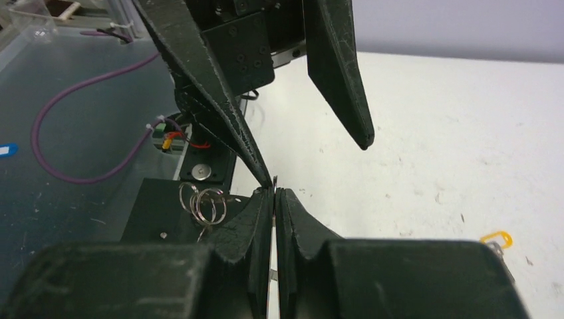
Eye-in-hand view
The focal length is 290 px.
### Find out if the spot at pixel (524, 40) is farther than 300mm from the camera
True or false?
True.

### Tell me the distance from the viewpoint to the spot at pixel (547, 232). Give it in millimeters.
The spot at pixel (547, 232) sits about 410mm away.

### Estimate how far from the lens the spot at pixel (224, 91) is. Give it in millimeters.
Somewhere near 132mm.

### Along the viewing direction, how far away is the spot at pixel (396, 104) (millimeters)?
554mm or so.

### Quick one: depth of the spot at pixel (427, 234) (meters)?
It's roughly 0.40m from the lens.

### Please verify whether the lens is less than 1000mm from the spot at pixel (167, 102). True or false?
True.

